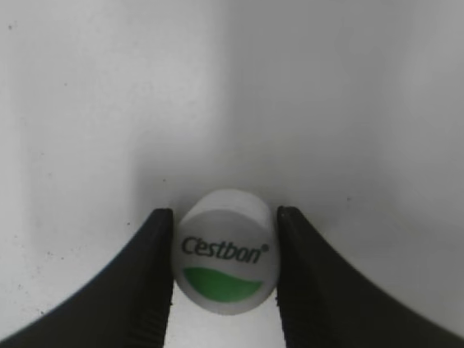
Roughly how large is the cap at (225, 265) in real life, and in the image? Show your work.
Physical span ≈ 3.4 cm
Opposite edges: (225, 189), (225, 314)
Span in pixels = 314 - 189 = 125 px
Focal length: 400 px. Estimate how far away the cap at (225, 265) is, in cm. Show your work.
Distance = focal length * physical span / span in pixels = 400 * 3.4 / 125 = 10.9 cm
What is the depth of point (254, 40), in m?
0.110
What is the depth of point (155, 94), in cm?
11.6
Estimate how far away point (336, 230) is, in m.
0.122
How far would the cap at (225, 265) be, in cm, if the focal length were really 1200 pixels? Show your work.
Distance = focal length * physical span / span in pixels = 1200 * 3.4 / 125 = 32.6 cm
